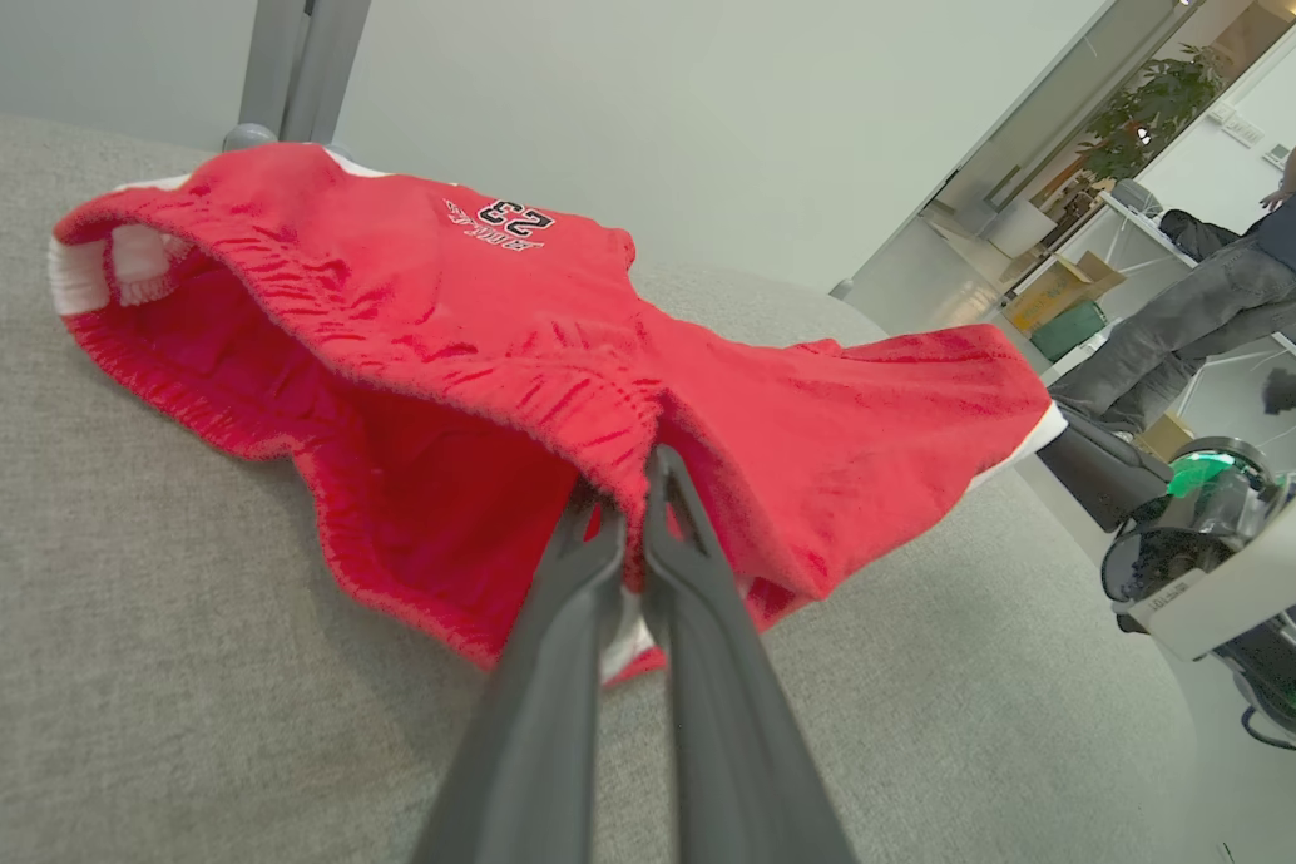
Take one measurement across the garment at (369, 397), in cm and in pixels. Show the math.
Actual span ≈ 26.0 cm
Endpoints: (60, 315), (908, 541)
Span in pixels = √((908 − 60)² + (541 − 315)²) = 878 px
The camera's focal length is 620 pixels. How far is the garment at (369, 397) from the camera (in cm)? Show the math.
Depth = focal length × actual span ÷ span in pixels = 620 × 26.0 ÷ 878 = 18.4 cm
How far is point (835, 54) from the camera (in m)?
0.731
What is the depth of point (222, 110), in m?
0.491
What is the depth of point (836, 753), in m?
0.215
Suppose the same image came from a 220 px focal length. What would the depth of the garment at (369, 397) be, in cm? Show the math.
Depth = focal length × actual span ÷ span in pixels = 220 × 26.0 ÷ 878 = 6.5 cm
